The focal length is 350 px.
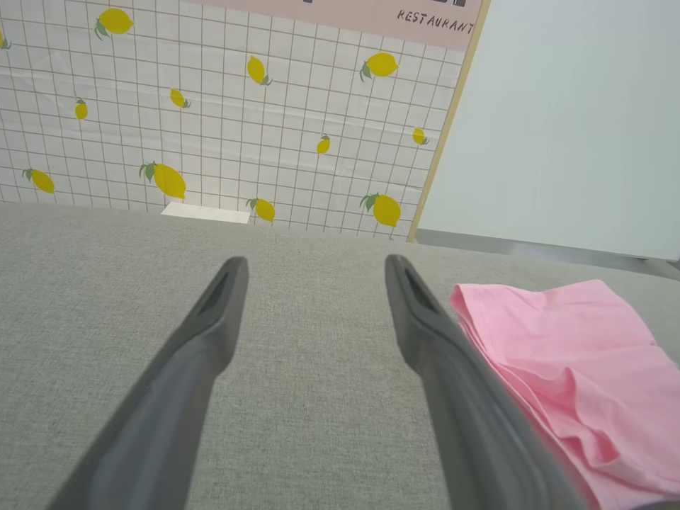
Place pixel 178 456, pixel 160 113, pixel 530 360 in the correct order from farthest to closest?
pixel 160 113 → pixel 530 360 → pixel 178 456

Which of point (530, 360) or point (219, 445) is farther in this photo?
point (530, 360)

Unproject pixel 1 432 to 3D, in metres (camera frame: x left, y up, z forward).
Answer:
(0.181, -0.097, 0.162)

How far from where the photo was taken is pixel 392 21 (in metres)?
0.724

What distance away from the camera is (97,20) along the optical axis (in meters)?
0.644

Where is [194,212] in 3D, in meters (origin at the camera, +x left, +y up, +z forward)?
(0.381, 0.113, 0.862)

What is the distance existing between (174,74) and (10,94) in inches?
16.06

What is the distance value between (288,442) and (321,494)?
3.1 centimetres

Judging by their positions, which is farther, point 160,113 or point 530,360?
point 160,113

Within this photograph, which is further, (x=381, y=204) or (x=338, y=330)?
(x=381, y=204)

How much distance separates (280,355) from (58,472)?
0.138m

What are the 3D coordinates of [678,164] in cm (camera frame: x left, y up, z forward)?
(-106.3, 28.5, 113.6)

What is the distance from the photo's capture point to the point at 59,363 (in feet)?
0.662

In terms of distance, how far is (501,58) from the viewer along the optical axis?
0.909 m

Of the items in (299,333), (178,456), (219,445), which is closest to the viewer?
(178,456)

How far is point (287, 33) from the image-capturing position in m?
0.709

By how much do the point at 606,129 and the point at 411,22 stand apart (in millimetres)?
713

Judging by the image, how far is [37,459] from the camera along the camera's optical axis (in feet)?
0.516

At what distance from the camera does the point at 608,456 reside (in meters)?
0.184

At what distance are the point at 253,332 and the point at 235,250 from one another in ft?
0.413

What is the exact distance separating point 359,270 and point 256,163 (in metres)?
0.592

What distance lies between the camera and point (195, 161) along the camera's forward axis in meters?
0.830

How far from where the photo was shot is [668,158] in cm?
112.2
